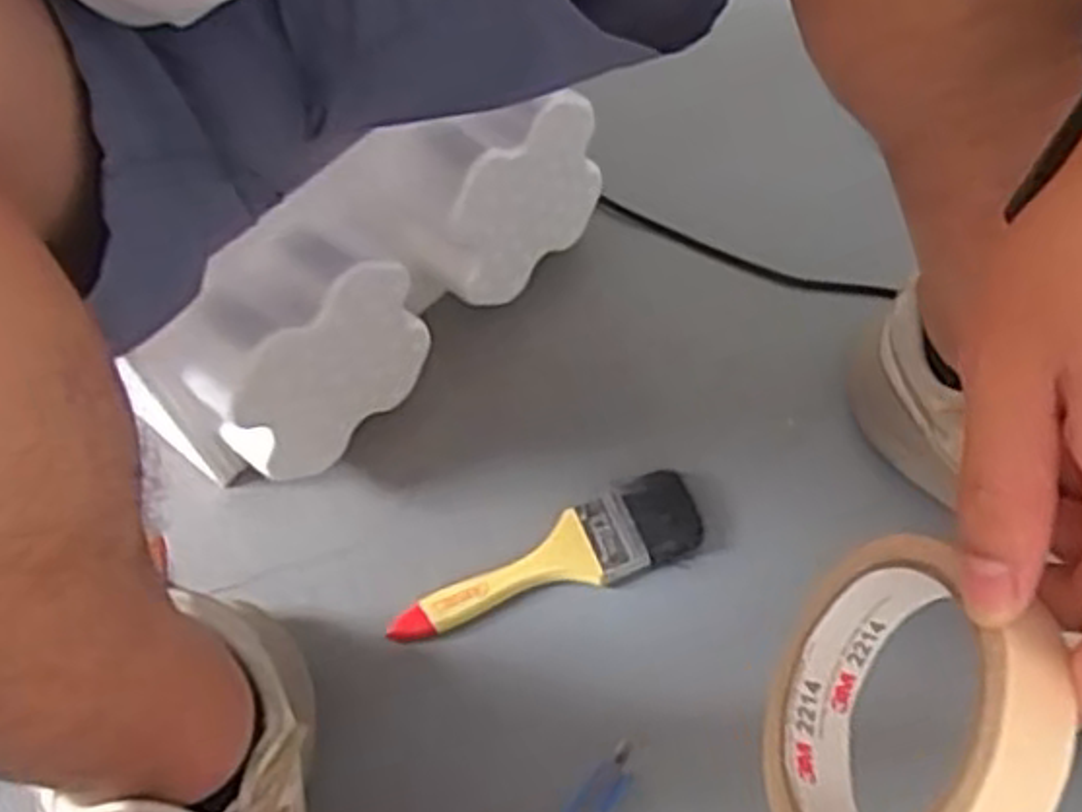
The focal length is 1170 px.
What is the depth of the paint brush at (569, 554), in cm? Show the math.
Opposite edges: (386, 631), (698, 506)
Physical span across the line of sight ≈ 18.5 cm
Span in pixels = √((698 - 386)² + (631 - 506)²) = 336 px
Depth = focal length · physical span / span in pixels = 1170 · 18.5 / 336 = 64.4 cm
